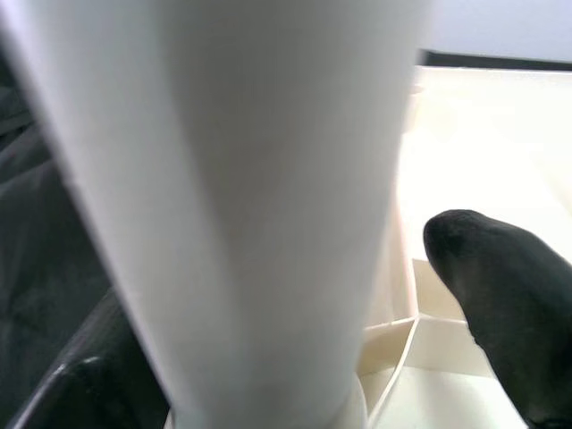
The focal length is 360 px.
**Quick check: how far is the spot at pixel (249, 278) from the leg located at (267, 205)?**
1.4 centimetres

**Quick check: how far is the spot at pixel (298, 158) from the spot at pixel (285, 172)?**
0.4 centimetres

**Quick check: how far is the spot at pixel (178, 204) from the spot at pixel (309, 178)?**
2.4 centimetres

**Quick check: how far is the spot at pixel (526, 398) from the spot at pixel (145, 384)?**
6.9 centimetres

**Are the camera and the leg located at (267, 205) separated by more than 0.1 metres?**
no

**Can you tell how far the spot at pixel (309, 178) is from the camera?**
6.7 centimetres

